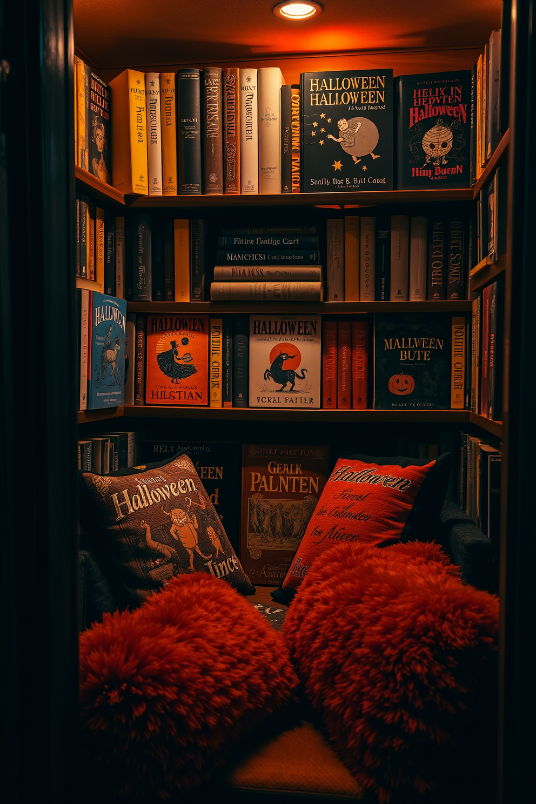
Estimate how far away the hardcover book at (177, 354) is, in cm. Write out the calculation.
Endpoints: (177, 314), (177, 405)
Physical size ≈ 30.0 cm
Size in the image = 405 - 314 = 91 px
Focal length ≈ 540 px
Depth = focal length · physical size / size in the image = 540 · 30.0 / 91 = 178.0 cm
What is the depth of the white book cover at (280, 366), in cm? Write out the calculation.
Endpoints: (285, 314), (285, 407)
Physical size ≈ 30.2 cm
Size in the image = 407 - 314 = 93 px
Depth = focal length · physical size / size in the image = 540 · 30.2 / 93 = 175.4 cm
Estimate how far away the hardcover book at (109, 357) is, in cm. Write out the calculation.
Endpoints: (107, 295), (104, 408)
Physical size ≈ 33.2 cm
Size in the image = √((107 - 104)² + (408 - 295)²) = 113 px
Depth = focal length · physical size / size in the image = 540 · 33.2 / 113 = 158.7 cm
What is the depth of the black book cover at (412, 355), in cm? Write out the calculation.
Endpoints: (413, 313), (413, 409)
Physical size ≈ 30.5 cm
Size in the image = 409 - 313 = 96 px
Depth = focal length · physical size / size in the image = 540 · 30.5 / 96 = 171.6 cm
